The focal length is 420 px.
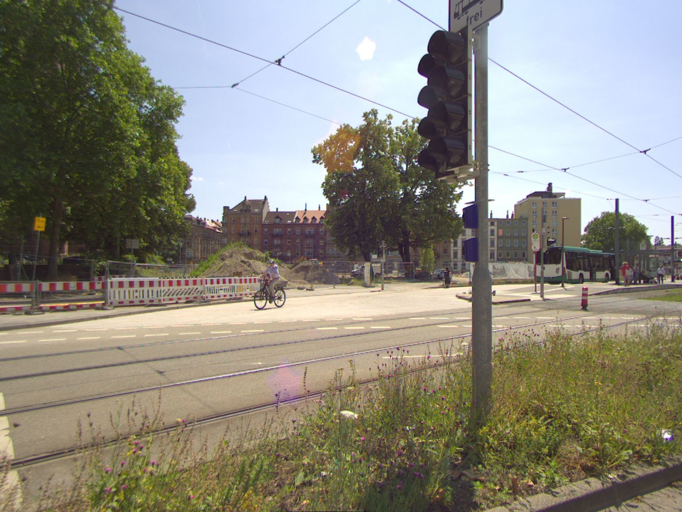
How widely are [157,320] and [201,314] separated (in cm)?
155

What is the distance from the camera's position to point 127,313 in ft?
44.8

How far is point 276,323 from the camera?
10675mm

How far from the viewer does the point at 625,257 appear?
37.5 metres

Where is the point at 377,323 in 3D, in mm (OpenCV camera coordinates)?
(917, 1652, 10766)

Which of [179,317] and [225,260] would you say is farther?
[225,260]

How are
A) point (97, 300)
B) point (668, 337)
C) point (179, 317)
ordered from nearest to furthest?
1. point (668, 337)
2. point (179, 317)
3. point (97, 300)

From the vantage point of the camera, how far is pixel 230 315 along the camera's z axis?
12.5m

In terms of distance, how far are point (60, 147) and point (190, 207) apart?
14683 millimetres

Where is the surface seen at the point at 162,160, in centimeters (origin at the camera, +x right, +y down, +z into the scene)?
(-1262, -647, 2933)

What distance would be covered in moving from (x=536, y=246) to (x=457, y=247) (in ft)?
85.3

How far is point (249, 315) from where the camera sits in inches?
494

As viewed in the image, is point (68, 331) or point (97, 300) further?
point (97, 300)

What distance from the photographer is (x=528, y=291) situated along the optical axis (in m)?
23.3

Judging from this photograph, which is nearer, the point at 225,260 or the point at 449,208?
the point at 225,260

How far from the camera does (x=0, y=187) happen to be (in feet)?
76.3

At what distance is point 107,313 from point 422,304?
36.0 feet

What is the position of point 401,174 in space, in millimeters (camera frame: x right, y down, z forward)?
(7826, -10114, 54788)

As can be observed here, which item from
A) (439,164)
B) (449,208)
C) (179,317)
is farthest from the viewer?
(449,208)

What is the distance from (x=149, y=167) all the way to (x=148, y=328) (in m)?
21.3

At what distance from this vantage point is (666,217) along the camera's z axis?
4843 centimetres

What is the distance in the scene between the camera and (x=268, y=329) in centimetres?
956

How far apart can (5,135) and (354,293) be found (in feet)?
69.0
